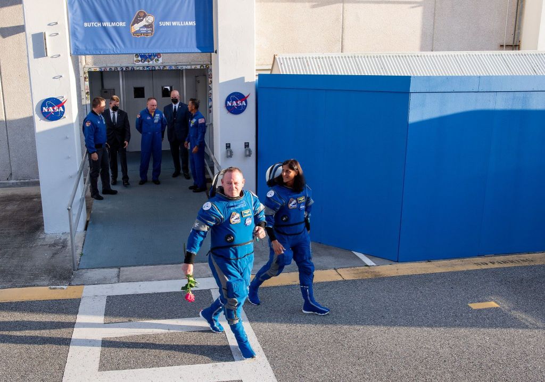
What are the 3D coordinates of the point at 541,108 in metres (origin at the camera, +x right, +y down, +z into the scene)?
(4.21, -1.28, 8.40)

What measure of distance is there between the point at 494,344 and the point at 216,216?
331cm

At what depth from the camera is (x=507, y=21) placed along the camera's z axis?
11664mm

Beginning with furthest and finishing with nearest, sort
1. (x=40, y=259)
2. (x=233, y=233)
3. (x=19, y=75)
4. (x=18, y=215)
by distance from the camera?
1. (x=19, y=75)
2. (x=18, y=215)
3. (x=40, y=259)
4. (x=233, y=233)

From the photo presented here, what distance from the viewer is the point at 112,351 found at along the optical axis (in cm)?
560

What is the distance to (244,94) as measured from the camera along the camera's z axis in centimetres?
952

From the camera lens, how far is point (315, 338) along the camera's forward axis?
5.90m

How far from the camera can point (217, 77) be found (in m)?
9.48

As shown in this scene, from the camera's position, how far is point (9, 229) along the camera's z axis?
9227 mm

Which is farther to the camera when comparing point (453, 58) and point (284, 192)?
point (453, 58)

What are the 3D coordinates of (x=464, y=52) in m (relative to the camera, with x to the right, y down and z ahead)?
(3.79, -2.72, 10.56)

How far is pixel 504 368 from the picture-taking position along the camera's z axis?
5.31 metres

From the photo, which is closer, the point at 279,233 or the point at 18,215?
the point at 279,233

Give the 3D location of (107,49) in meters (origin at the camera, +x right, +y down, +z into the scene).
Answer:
(-2.78, -2.37, 9.02)

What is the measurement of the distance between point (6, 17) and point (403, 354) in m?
10.7

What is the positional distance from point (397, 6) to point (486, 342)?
25.1ft

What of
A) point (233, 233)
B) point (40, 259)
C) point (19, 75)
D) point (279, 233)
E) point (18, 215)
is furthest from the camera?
point (19, 75)

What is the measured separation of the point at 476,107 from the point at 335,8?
163 inches

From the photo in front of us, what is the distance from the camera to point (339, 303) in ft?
22.2

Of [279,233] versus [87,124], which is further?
[87,124]

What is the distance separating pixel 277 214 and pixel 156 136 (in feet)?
17.5

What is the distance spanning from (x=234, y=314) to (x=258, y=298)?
1370 millimetres

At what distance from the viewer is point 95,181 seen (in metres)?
9.97
